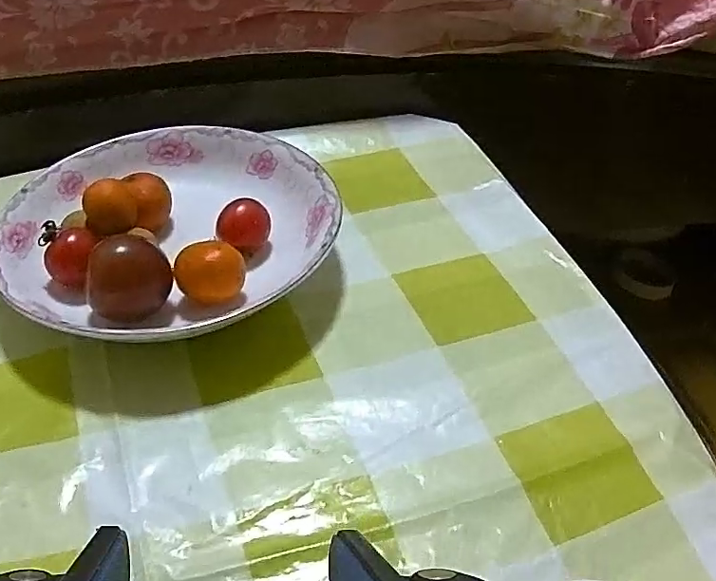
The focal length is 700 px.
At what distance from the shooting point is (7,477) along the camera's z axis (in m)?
0.258

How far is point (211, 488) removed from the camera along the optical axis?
0.866 feet

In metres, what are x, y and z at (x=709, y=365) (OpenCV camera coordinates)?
(0.423, 0.075, 0.765)

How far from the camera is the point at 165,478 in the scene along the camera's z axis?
266 mm

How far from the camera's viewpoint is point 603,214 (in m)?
0.603

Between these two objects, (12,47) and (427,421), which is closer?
(427,421)

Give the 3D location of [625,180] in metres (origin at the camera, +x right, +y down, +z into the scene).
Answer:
(0.238, -0.100, 0.591)

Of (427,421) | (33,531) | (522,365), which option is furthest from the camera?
(522,365)

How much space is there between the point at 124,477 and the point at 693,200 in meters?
0.583

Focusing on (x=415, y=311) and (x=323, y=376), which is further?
(x=415, y=311)

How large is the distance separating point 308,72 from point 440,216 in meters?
0.140

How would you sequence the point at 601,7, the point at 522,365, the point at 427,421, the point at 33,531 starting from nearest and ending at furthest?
1. the point at 33,531
2. the point at 427,421
3. the point at 522,365
4. the point at 601,7

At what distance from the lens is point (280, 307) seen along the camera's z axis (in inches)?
13.65

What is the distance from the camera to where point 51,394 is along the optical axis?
0.966ft

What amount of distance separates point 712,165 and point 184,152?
49.1 cm

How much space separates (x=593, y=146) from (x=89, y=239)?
1.346 feet

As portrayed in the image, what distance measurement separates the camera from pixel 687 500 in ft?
0.870

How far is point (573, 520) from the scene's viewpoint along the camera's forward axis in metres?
0.259

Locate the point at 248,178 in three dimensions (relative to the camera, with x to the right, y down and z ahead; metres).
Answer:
(-0.062, -0.066, 0.406)

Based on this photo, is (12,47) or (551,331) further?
(12,47)

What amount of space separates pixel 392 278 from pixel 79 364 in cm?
16.3

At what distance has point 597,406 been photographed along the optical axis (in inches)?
11.92

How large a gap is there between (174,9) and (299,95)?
101mm
